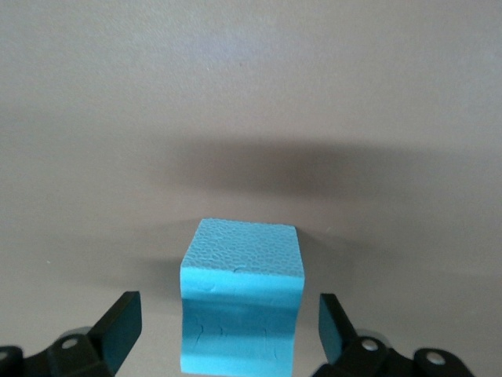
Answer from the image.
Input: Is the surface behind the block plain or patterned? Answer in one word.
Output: Plain
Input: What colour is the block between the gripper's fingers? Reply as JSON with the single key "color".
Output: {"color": "blue"}
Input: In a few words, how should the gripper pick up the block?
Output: Close gently on its opposite sides
Input: Distance, please: fingertips to the blue block at (242, 307). Answer in centimetres. Reply in plain English.
Output: Straight-line range from the fingertips to the blue block at (242, 307): 1.9 centimetres.
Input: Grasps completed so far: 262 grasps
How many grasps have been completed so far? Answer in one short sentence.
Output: So far, 262 grasps have been completed.
